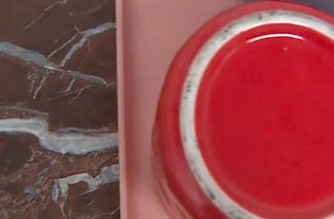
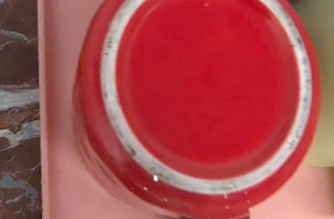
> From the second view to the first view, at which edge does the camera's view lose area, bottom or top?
bottom
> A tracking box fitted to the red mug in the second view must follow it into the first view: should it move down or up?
down
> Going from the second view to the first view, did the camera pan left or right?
left
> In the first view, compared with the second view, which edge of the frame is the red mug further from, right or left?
left
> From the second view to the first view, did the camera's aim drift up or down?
up
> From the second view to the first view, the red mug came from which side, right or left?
left
